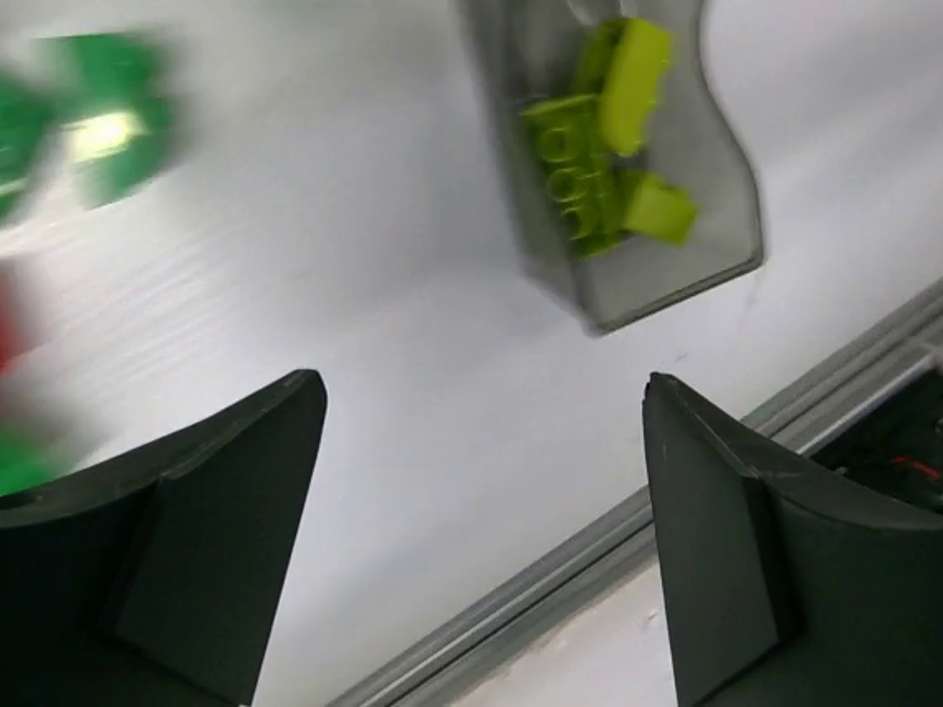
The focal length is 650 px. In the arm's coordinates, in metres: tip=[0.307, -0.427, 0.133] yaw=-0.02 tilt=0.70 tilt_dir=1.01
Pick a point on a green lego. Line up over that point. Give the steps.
Green lego: at (9, 118)
Where the gripper would land: (358, 271)
Gap right in the picture ≈ -0.103 m
Gap up in the picture ≈ 0.060 m
Picture right, in the arm's axes = (cos(yaw), sin(yaw)) = (cos(-0.02), sin(-0.02)) = (1.000, -0.020)
Picture up, in the arm's axes = (-sin(yaw), cos(yaw)) = (0.020, 1.000)
Move = gap right × picture right + gap up × picture up = -0.103 × (1.000, -0.020) + 0.060 × (0.020, 1.000) = (-0.102, 0.062) m
Target = tip + move = (0.307, -0.427) + (-0.102, 0.062) = (0.205, -0.365) m
Distance to move = √((-0.102)² + 0.062²) = 0.119 m
Lined up before the move (within 0.02 m)? 0.119 ≥ 0.02, so no
